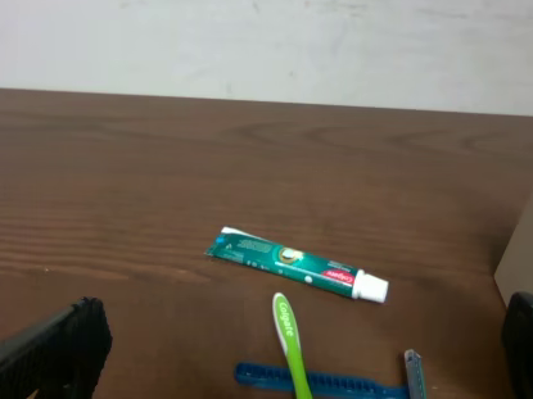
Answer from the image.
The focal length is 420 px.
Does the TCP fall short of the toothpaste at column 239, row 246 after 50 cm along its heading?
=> no
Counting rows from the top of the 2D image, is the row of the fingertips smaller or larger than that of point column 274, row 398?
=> smaller
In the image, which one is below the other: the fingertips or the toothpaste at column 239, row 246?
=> the fingertips
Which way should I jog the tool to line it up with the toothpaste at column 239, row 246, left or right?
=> left
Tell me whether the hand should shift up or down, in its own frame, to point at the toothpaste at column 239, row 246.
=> down
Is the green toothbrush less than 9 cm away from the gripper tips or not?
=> no
